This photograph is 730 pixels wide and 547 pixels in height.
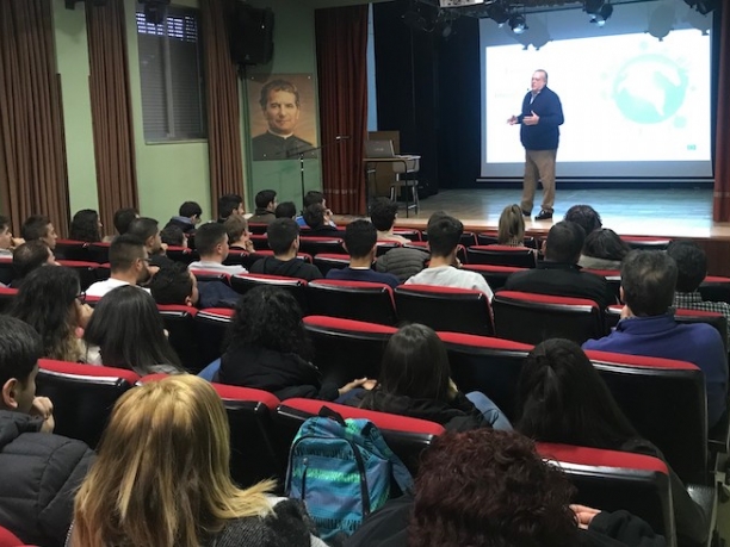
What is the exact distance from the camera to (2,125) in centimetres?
669

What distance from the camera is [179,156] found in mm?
8644

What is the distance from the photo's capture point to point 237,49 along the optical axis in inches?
357

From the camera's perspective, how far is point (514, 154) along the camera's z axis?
11.0 m

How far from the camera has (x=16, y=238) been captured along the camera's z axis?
21.3 ft

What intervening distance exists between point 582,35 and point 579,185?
2.18 metres

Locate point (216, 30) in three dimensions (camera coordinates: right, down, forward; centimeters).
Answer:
(-173, -284, 893)

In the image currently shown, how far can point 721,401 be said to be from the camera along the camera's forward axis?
2537mm

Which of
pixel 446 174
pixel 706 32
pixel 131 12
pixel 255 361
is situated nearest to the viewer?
pixel 255 361

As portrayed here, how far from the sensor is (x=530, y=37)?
10.4 metres

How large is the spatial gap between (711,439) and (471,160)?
9747 mm

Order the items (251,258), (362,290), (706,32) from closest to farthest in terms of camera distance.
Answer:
(362,290) < (251,258) < (706,32)

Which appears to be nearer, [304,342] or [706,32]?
[304,342]

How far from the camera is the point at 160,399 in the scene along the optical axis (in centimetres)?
123

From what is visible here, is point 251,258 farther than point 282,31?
No

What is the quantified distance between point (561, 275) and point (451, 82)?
899cm

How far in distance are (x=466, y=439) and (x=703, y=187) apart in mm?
10506

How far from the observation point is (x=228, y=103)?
9154 mm

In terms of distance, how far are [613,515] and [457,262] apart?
112 inches

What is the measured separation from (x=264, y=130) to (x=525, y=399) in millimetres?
8178

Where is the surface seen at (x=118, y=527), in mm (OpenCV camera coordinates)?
(-378, 390, 1180)

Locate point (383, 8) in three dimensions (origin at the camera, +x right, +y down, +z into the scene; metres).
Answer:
(0.26, -3.75, 10.78)

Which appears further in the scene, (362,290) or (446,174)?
(446,174)
